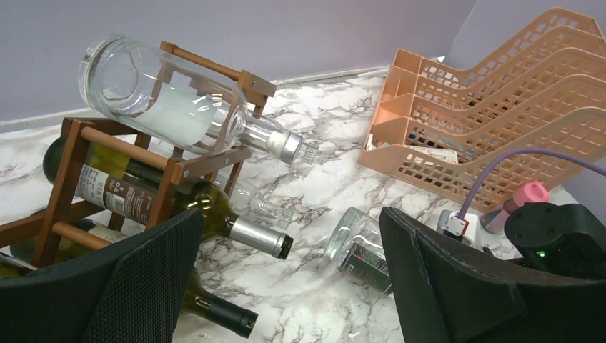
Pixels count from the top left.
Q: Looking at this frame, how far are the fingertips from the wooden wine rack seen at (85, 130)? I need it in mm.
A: 269 mm.
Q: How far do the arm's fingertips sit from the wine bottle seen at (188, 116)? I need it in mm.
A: 229 mm.
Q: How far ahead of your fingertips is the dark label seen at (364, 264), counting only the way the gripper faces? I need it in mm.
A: 98 mm.
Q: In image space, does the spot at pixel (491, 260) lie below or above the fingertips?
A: Below.
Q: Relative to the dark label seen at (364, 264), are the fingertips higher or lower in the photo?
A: Higher.
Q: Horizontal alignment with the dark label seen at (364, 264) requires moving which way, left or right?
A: Right.
